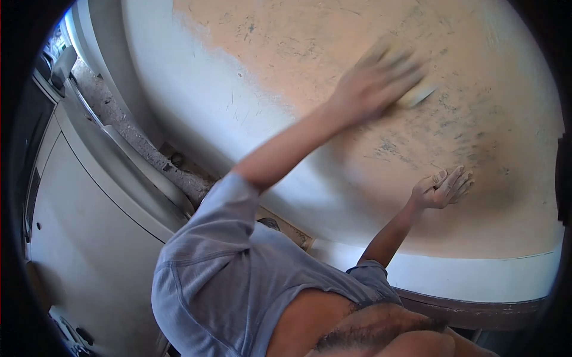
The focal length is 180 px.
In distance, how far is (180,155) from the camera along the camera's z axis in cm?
157.3

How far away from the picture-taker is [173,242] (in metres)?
0.162

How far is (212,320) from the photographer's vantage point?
0.120 meters

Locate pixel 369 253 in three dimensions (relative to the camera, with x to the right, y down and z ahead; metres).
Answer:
(0.212, 0.204, 0.438)

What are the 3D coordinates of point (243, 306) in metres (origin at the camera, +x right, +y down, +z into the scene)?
(-0.048, 0.126, 0.144)

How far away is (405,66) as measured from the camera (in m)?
0.162

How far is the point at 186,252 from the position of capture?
0.515 ft

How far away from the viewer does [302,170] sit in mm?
587

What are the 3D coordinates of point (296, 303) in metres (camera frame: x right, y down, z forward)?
(0.004, 0.136, 0.165)

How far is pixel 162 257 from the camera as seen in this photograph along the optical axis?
5.63 inches

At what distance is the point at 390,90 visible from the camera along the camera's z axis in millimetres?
186

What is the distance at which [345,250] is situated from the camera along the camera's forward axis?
4.170 ft
